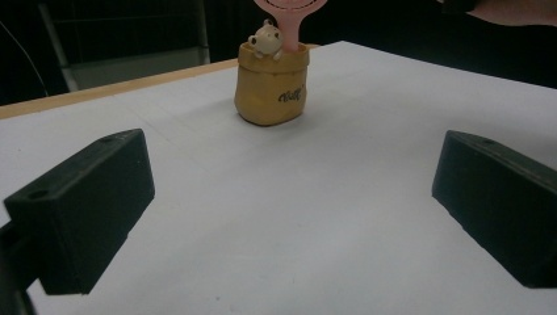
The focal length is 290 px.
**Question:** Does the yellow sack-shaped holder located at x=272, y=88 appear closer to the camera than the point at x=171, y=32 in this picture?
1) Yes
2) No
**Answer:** 1

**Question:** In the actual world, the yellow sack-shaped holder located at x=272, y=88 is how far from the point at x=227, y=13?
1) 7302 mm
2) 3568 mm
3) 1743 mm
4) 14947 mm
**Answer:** 3

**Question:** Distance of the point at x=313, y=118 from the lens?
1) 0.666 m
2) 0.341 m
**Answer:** 2

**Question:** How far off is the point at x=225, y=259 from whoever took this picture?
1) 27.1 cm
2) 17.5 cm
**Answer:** 2

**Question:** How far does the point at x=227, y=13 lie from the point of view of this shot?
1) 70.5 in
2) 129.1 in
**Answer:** 1

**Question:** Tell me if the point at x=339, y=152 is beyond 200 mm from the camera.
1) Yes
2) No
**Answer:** 1

